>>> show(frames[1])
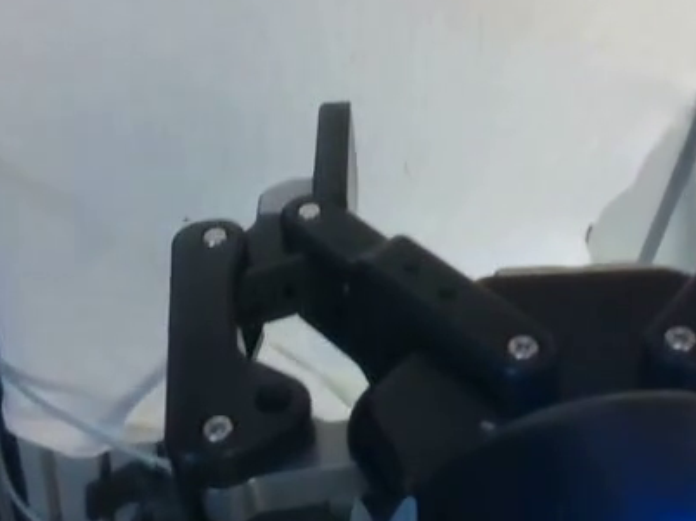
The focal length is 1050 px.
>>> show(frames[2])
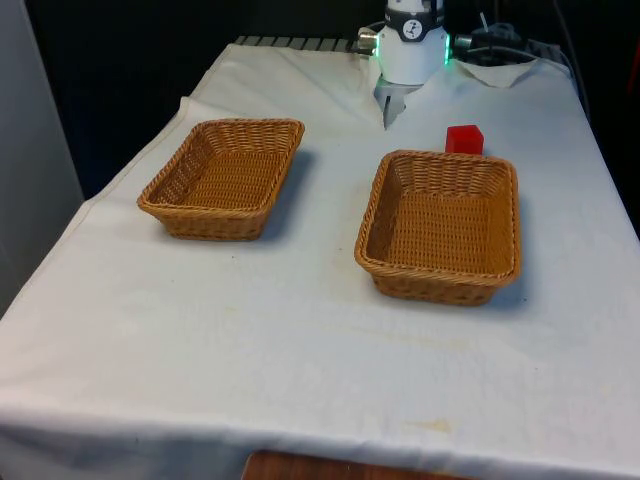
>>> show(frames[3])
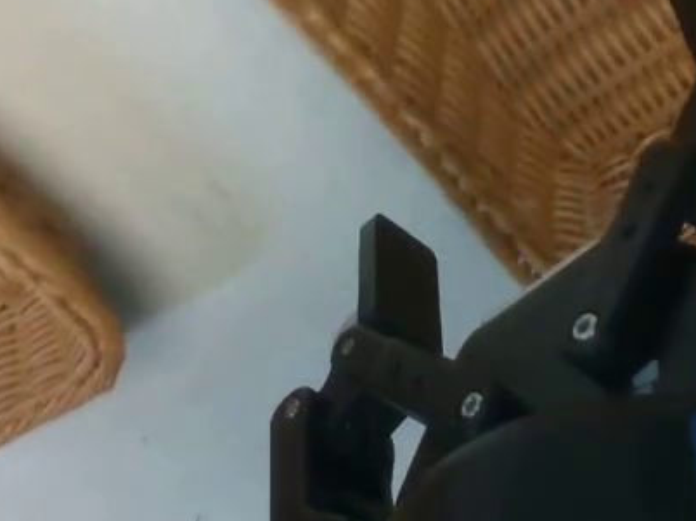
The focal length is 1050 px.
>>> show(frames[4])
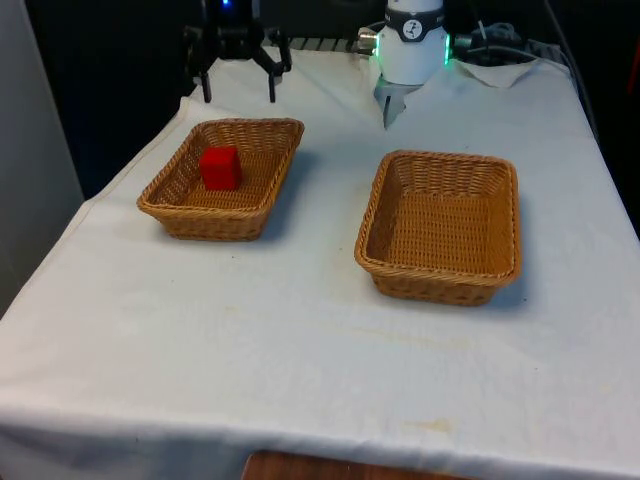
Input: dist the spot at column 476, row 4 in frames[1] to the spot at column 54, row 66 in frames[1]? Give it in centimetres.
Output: 21.6cm
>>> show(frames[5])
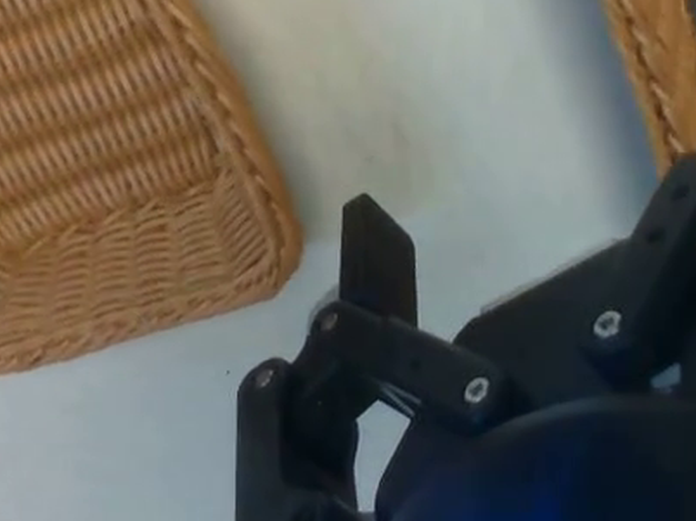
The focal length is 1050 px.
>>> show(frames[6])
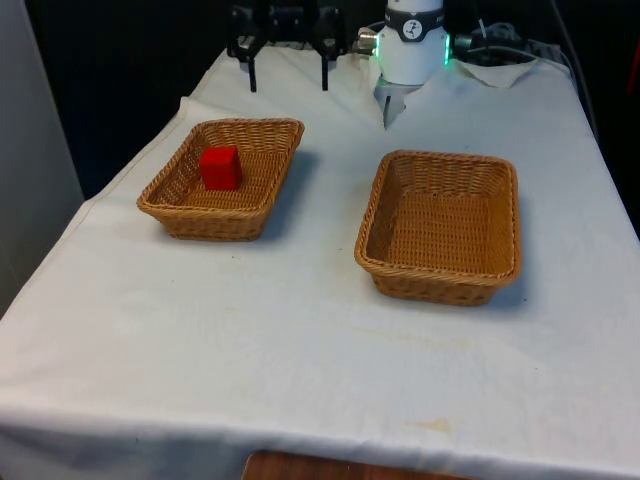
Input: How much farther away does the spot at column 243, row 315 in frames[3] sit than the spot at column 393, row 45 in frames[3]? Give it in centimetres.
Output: 14.8cm
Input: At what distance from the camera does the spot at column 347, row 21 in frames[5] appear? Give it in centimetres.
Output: 44.5cm
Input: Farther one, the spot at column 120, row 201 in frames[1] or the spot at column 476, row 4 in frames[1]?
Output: the spot at column 120, row 201 in frames[1]
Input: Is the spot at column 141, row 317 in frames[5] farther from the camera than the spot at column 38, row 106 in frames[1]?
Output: nope
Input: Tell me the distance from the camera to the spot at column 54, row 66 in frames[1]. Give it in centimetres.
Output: 54.5cm
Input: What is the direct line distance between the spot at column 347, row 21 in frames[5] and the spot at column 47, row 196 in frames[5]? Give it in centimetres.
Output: 16.2cm
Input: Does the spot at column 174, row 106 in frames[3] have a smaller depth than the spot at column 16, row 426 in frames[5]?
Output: yep
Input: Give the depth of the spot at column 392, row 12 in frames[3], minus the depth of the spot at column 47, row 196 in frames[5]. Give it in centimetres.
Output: -13.4cm
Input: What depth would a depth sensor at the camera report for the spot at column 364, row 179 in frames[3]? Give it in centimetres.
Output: 45.2cm
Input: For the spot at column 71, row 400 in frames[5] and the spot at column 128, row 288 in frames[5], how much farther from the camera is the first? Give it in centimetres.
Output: 11.0cm
